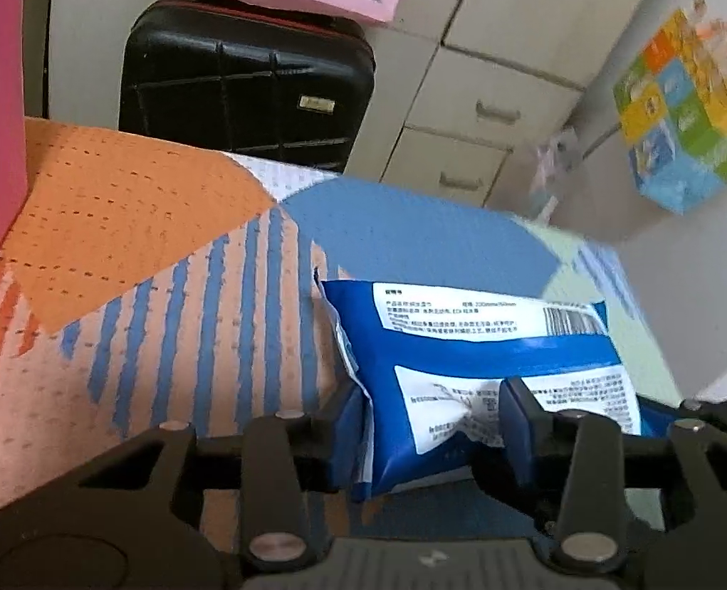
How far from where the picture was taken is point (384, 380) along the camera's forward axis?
152 millimetres

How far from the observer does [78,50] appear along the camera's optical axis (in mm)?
767

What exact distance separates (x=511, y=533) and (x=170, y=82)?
2.189ft

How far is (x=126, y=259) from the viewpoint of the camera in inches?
7.71

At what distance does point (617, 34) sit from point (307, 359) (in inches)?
39.98

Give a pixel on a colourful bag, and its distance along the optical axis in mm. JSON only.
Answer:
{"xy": [694, 143], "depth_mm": 580}

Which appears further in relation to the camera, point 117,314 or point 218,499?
point 117,314

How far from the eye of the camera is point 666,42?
25.59 inches

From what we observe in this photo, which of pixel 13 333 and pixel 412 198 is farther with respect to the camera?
pixel 412 198

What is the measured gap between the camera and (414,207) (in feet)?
0.897

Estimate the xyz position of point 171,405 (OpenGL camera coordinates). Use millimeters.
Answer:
(-64, -37, -166)

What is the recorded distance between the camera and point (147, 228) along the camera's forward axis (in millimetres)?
209

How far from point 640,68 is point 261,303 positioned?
30.87 inches

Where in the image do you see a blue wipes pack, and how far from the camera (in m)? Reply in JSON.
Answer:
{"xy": [481, 356], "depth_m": 0.164}

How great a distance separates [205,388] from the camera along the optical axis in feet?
0.571

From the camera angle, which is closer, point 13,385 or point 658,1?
point 13,385

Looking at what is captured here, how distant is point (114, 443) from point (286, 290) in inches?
3.63

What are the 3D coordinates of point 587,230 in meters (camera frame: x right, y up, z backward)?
(0.434, 0.124, -0.965)

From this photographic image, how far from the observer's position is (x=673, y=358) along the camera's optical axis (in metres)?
0.714

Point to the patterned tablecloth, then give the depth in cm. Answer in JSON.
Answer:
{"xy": [138, 228], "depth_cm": 20.7}
